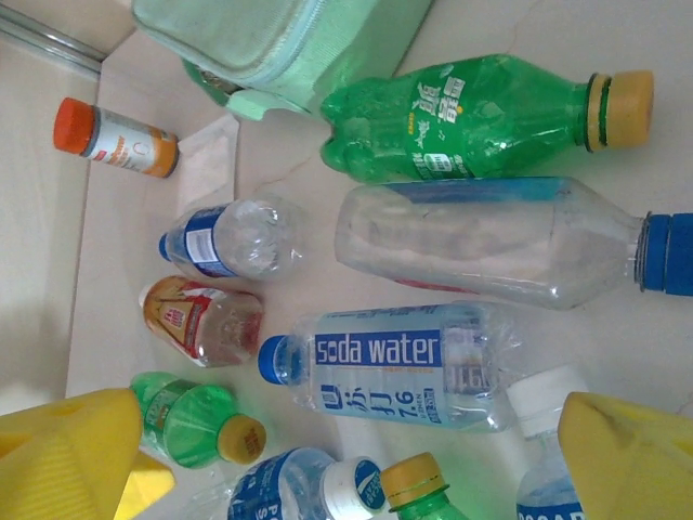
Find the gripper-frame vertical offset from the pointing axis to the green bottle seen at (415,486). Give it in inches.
4.3 inches down

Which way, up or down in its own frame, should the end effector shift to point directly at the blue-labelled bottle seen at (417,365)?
down

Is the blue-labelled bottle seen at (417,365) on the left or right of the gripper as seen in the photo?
right

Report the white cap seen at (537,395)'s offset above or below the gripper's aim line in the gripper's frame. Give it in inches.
1.9 inches down

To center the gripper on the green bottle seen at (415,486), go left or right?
right

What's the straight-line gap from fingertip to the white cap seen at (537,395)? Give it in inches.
approximately 4.1 inches

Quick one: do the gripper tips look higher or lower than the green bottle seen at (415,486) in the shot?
higher

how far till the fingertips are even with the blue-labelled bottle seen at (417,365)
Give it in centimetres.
approximately 7.7 centimetres

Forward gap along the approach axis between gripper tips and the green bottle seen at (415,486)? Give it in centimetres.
approximately 5.9 centimetres

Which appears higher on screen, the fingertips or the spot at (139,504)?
the fingertips

